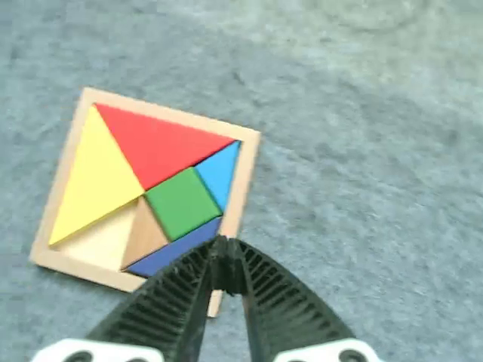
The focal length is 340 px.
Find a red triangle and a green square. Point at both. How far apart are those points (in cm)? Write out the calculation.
Red triangle: at (158, 147), depth ~ 21.6 cm
Green square: at (182, 203), depth ~ 21.0 cm
Gap in the image plane ~ 3.8 cm
Depth gap = 21.6 - 21.0 = 0.6 cm
Distance = sqrt(gap in the image plane**2 + depth gap**2) = sqrt(3.8**2 + 0.6**2) = 3.8 cm
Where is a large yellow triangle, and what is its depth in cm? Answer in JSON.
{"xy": [103, 182], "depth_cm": 21.3}
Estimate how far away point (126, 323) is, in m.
0.08
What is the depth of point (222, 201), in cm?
21.1
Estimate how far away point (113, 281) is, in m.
0.21
